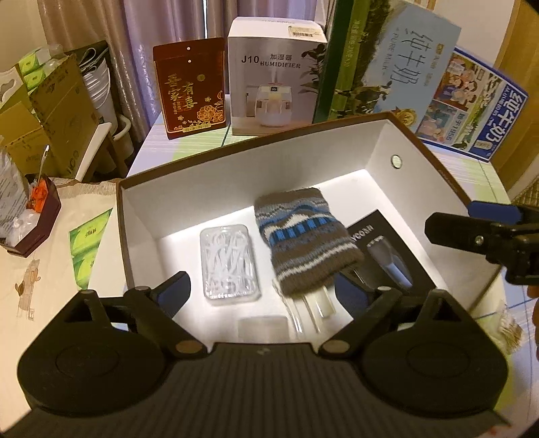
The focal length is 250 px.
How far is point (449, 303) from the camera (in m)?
0.071
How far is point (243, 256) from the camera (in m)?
0.269
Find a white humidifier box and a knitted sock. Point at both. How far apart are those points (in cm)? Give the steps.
White humidifier box: pixel (274, 99), depth ≈ 35.2 cm
Knitted sock: pixel (311, 245), depth ≈ 24.9 cm
Offset across the image ≈ 20.7 cm
Depth offset = 35.2 - 24.9 = 10.3 cm
Straight-line distance = √(offset across the image² + depth offset²) = √(20.7² + 10.3²) = 23.1 cm
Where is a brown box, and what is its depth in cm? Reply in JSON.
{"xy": [70, 102], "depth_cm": 70.6}
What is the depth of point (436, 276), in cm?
28.2
